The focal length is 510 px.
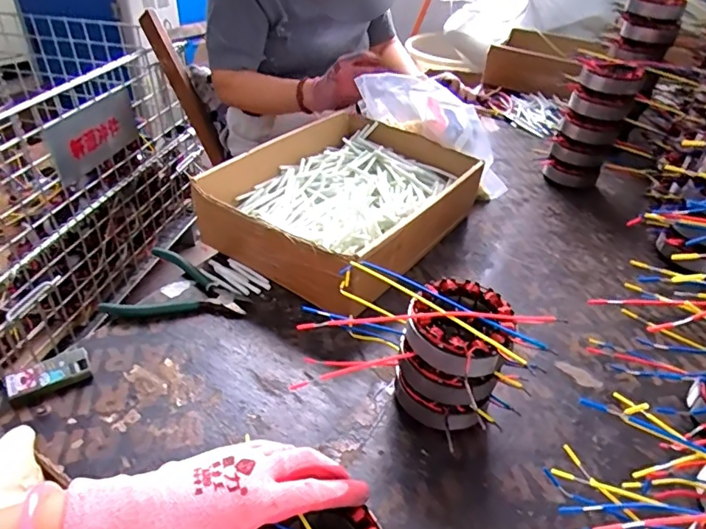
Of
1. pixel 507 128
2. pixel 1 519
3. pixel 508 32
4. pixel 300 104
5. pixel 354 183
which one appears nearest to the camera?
pixel 1 519

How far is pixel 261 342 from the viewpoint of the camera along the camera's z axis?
51.6 cm

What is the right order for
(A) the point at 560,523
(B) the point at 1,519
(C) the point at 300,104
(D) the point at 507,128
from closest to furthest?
(B) the point at 1,519 → (A) the point at 560,523 → (C) the point at 300,104 → (D) the point at 507,128

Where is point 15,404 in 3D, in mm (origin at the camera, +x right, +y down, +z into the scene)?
(-292, 122, 440)

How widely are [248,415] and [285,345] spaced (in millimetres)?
88

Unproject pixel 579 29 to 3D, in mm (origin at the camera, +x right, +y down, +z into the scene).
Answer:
(583, -607, 1309)

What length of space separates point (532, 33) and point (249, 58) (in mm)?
741

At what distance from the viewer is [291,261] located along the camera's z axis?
53.6cm

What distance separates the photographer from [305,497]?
32.7 centimetres

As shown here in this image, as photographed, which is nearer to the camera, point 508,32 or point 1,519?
point 1,519

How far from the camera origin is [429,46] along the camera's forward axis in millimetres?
1733

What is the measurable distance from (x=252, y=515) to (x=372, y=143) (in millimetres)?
579

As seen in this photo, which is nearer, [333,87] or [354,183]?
[354,183]

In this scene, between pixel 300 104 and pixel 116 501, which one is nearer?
pixel 116 501

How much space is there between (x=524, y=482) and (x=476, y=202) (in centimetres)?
45.1

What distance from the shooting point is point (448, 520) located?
390 millimetres

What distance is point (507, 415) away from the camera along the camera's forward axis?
46.6cm

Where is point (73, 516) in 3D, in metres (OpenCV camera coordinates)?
(-0.159, 0.143, 0.289)

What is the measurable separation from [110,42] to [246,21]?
62.1 cm

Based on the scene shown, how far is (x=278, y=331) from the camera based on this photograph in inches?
21.01

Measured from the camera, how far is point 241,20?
0.900m

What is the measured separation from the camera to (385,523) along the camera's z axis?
1.259ft

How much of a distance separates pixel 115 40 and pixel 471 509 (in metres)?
1.419
